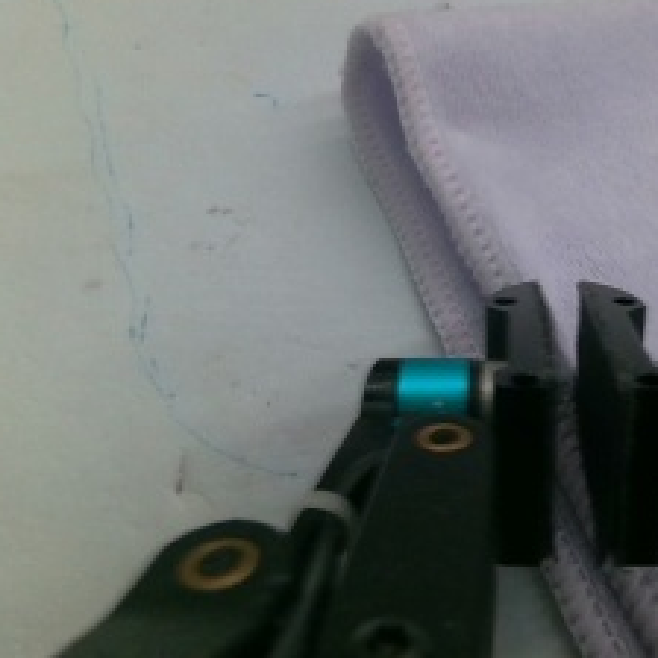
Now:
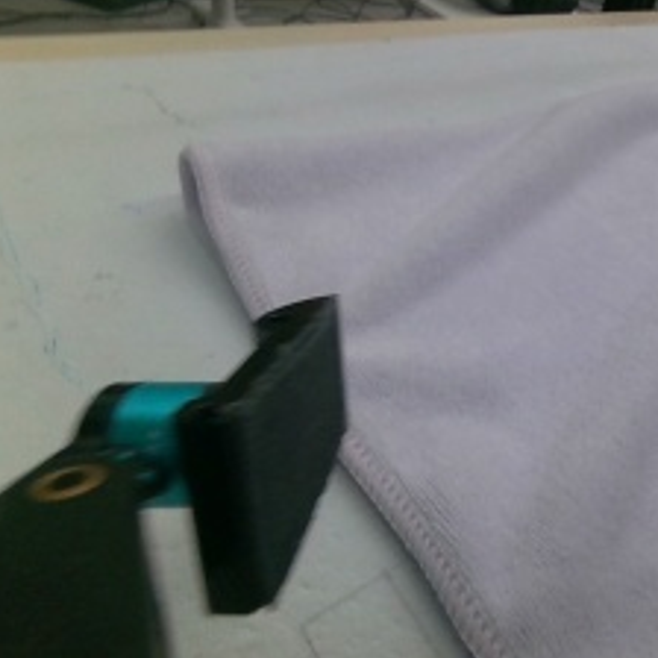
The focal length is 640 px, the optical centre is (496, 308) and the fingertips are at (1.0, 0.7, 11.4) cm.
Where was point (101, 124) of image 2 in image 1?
out of view
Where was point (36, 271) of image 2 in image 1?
[134, 196]
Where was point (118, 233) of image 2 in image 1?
[246, 139]
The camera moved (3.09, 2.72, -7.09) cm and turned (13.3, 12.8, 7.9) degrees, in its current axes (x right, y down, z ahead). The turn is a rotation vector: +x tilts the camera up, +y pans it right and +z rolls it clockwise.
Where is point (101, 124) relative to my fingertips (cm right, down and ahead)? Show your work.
Match in image 1: out of view, so can't triangulate
Depth ≈ 24.0 cm
Right of the camera ≈ -15.0 cm
Down from the camera ≈ -7.0 cm
From the fingertips = (right, down, depth) - fingertips = (-15.0, -7.0, 24.0) - (1.0, 0.7, 11.4) = (-16.0, -7.7, 12.6) cm
Between the fingers? no
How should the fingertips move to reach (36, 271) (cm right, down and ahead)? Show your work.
Match in image 1: (134, 196)
Lens distortion: small
Without the rotation = (134, 196) rotated by (-13.3, -12.8, -7.9) degrees = (-87, 410)
Shift in y = 410 - 271 = 139 px
Pixels from centre = 410 - 308 = 102 px
Depth = (focal length × move down - pixels from centre × move ahead) / shift = (640 × 2.72 - 102 × (-7.09)) / 139 = (1740.8 - (-723.18)) / 139 = 2463.98 / 139 = 17.7 cm
Right of the camera ≈ -12.9 cm
Down from the camera ≈ -1.0 cm
From the fingertips = (right, down, depth) - fingertips = (-12.9, -1.0, 17.7) - (1.0, 0.7, 11.4) = (-13.9, -1.7, 6.3) cm
Between the fingers? no
